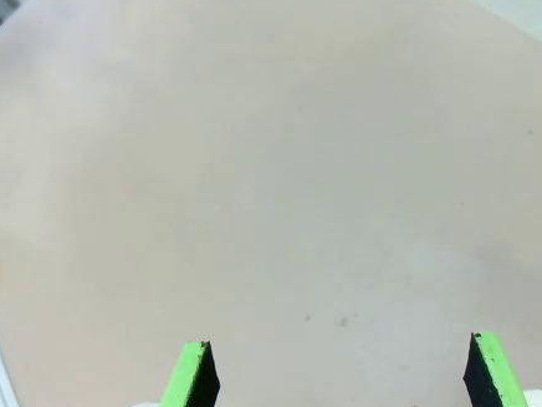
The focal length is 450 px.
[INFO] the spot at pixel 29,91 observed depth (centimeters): 59.9
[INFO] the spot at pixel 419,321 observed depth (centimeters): 29.0
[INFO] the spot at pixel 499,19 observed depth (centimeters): 37.8
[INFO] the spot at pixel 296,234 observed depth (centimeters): 35.1
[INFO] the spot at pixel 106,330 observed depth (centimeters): 37.3
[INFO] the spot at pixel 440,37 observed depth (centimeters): 38.9
